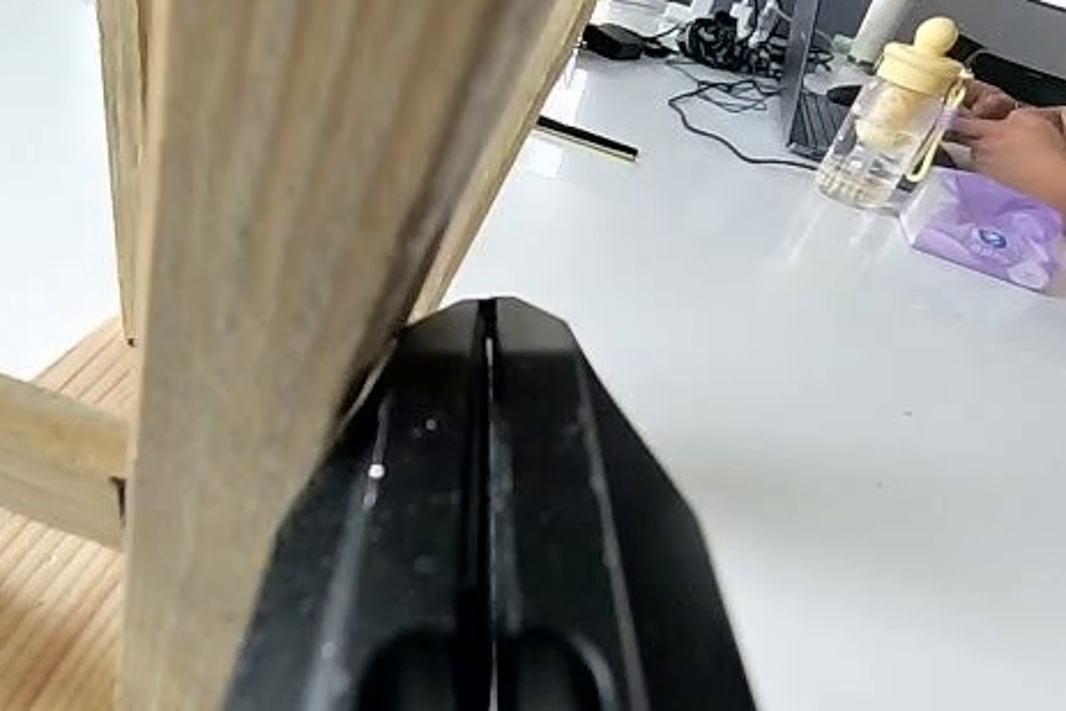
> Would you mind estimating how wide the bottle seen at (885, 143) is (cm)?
~8.8 centimeters
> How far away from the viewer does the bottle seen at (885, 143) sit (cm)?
~70.3 centimeters
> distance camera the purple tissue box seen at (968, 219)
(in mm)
~657 millimeters
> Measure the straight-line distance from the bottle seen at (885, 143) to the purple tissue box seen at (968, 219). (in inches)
~4.2 inches
